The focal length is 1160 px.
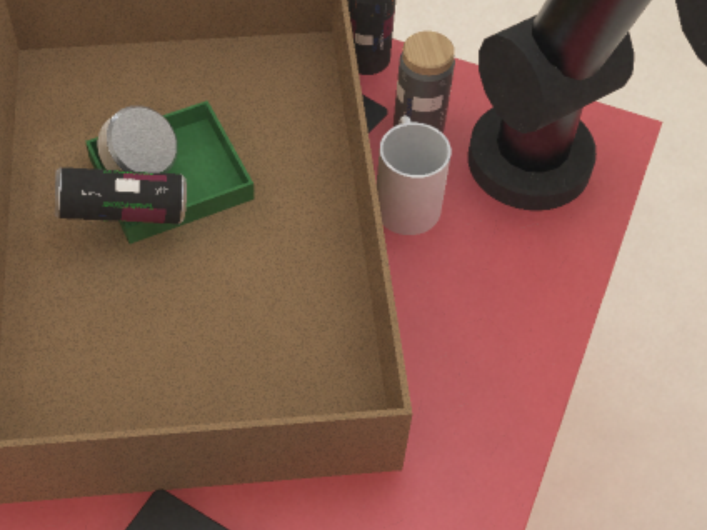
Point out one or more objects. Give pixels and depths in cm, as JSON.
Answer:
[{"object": "can", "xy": [137, 140], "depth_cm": 127.0}, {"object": "mug", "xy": [412, 194], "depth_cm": 122.6}, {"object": "jar", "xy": [424, 79], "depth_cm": 126.7}]

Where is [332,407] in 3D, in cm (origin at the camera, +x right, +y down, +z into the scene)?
(-2.1, 14.2, 116.2)

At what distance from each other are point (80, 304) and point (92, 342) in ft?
0.163

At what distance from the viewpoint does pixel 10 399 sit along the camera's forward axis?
1.152 meters

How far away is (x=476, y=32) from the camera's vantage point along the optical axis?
92.71 inches

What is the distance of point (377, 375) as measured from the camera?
46.61 inches

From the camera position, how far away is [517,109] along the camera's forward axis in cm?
120.4

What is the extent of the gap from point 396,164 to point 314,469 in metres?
0.368

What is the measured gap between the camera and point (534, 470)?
1.136 m

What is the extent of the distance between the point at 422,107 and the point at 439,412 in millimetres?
350

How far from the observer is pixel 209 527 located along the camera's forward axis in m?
1.077

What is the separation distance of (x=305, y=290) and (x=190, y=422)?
0.632 ft

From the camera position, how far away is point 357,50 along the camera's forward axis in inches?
54.69

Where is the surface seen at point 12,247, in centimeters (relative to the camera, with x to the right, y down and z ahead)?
(-37.1, -1.9, 125.4)

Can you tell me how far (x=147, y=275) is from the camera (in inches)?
48.83
